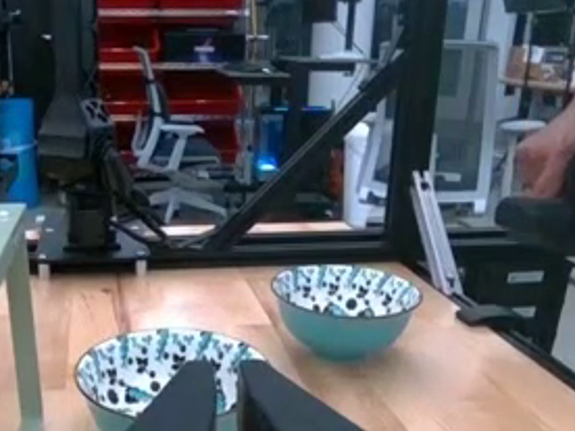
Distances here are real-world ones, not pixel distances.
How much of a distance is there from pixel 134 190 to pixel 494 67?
3.183 metres

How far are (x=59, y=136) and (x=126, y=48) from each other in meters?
4.023

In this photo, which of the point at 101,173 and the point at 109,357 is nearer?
the point at 109,357

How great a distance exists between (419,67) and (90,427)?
21.94 inches

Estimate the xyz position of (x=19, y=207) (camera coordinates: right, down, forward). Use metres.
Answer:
(-0.159, -0.006, 0.383)

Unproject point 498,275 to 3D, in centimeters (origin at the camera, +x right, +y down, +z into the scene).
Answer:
(24.0, 7.3, 83.6)

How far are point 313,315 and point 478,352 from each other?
0.168 m

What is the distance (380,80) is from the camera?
31.48 inches

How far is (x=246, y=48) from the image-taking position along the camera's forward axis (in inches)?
170.23

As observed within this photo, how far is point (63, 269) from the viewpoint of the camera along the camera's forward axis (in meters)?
0.724

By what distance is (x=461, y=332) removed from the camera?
639 mm

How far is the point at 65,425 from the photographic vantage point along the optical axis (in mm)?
428

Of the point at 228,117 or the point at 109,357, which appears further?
the point at 228,117

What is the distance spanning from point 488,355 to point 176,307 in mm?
281

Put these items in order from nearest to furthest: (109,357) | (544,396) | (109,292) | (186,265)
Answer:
(109,357) → (544,396) → (109,292) → (186,265)

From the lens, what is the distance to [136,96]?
14.718 ft

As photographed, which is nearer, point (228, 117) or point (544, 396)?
point (544, 396)

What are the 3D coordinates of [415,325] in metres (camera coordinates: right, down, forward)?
(0.114, 0.103, 0.643)

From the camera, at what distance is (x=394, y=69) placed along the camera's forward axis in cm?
80.5

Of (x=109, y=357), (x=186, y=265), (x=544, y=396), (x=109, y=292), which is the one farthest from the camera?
(x=186, y=265)

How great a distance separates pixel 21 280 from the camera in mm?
379

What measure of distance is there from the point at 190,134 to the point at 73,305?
10.215 ft

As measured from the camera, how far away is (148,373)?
419mm
